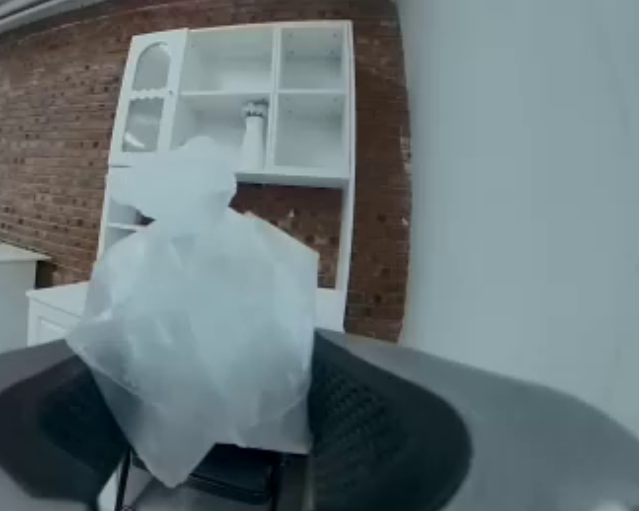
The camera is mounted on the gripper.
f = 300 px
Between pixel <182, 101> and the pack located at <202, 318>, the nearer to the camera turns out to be the pack located at <202, 318>.
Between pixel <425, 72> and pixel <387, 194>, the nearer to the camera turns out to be pixel <425, 72>.
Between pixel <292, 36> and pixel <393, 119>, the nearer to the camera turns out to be pixel <292, 36>.
